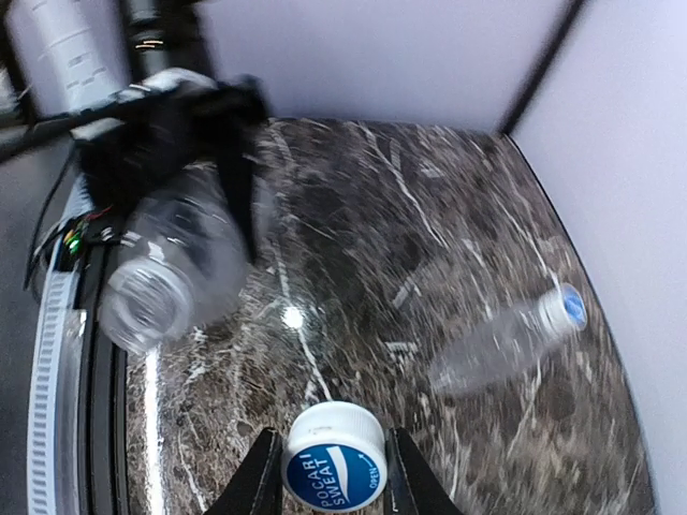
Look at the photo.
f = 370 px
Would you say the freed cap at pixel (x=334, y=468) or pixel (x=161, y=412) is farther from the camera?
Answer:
pixel (x=161, y=412)
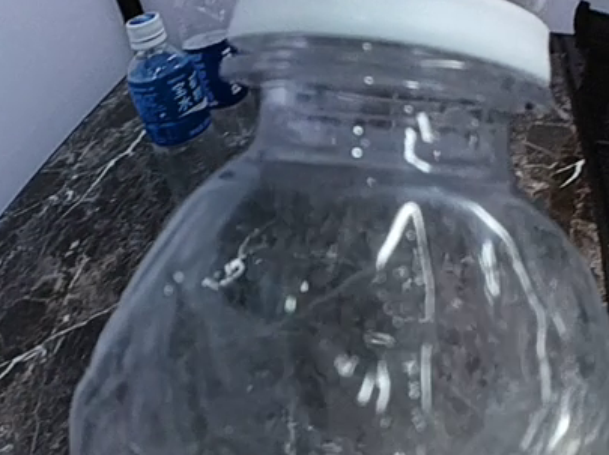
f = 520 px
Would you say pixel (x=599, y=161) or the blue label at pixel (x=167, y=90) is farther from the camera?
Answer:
pixel (x=599, y=161)
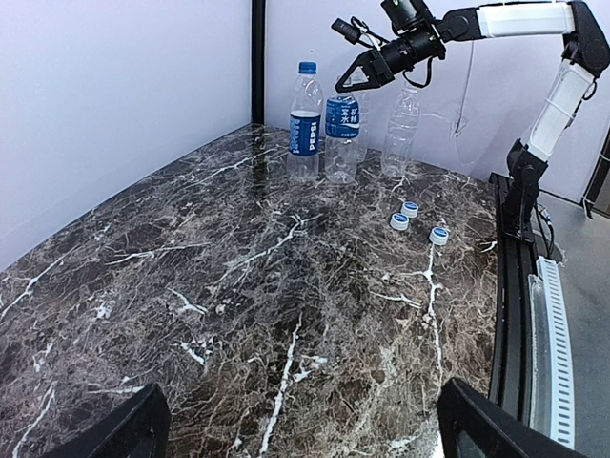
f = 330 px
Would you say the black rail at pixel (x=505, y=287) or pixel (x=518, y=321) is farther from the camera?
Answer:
the black rail at pixel (x=505, y=287)
